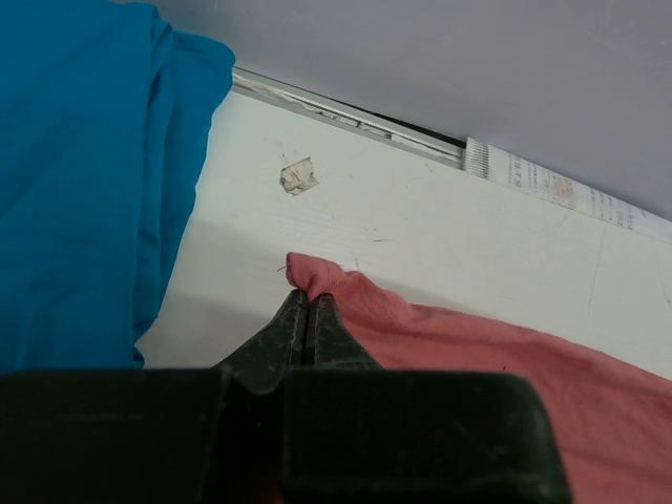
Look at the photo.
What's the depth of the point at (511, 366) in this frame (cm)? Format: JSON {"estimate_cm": 24.4}
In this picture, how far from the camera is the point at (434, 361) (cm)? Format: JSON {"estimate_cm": 21.4}
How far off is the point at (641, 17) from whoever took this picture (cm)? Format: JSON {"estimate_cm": 25.1}
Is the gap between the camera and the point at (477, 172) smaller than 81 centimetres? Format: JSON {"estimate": true}
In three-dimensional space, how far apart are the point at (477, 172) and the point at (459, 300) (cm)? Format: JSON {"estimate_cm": 13.3}
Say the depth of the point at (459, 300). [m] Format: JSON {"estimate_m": 0.296}
